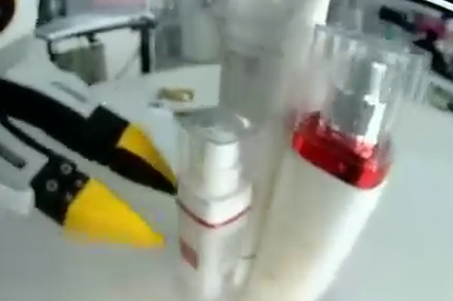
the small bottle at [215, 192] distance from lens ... 4.5in
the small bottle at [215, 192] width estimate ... 1.3in
